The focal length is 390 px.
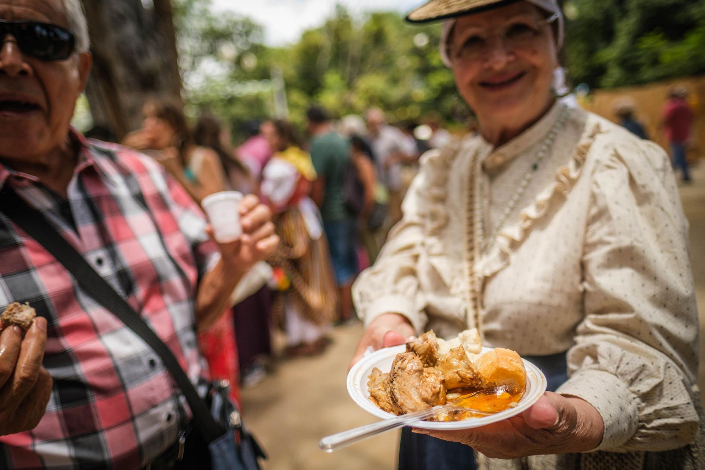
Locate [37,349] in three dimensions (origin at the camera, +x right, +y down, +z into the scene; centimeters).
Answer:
(-81, 29, 102)

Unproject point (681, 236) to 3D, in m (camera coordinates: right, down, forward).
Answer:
(0.96, 0.01, 1.15)

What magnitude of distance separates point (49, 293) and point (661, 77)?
1964 centimetres

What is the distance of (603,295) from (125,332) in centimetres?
156

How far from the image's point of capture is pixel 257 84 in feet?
116

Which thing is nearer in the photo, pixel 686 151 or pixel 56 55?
pixel 56 55

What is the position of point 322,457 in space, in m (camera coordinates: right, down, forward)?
(-0.23, 1.72, 3.06)

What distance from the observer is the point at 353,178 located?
5.47 meters

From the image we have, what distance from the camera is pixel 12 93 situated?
48.8 inches

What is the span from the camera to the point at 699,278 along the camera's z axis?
15.7ft

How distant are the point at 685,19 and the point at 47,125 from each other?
17897 mm

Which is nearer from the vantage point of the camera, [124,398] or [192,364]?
[124,398]

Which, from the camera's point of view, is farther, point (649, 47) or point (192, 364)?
point (649, 47)

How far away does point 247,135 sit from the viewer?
6305 mm

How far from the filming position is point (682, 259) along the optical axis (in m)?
1.12

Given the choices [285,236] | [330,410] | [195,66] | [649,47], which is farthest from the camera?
[195,66]

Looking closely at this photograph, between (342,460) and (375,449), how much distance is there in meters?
0.26

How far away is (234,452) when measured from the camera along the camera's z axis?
157 centimetres

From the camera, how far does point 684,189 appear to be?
9492mm

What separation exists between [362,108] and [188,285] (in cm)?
2526

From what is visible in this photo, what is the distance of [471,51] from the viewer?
1452 mm

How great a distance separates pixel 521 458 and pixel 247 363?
11.4 ft

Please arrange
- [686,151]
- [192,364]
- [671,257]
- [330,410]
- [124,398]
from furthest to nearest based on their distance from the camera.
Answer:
[686,151] → [330,410] → [192,364] → [124,398] → [671,257]
